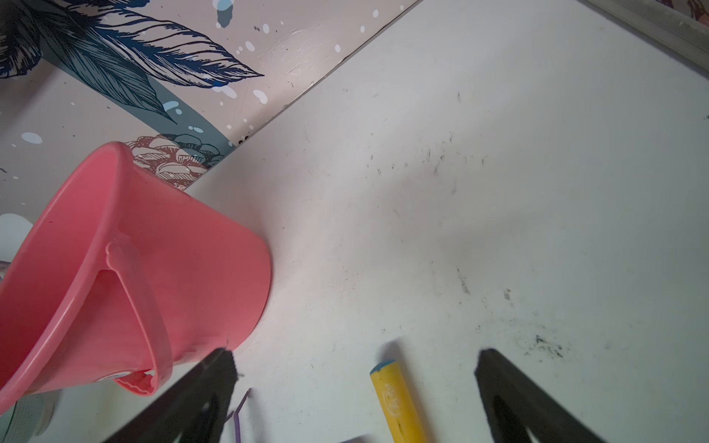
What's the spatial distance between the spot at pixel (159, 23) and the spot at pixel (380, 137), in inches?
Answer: about 14.5 inches
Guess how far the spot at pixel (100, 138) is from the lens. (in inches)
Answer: about 18.2 inches
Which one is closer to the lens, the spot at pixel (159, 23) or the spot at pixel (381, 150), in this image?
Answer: the spot at pixel (381, 150)
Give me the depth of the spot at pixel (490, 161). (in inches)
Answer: about 9.6 inches
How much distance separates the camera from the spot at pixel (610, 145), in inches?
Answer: about 7.9 inches
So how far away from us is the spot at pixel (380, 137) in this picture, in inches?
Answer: about 12.6 inches
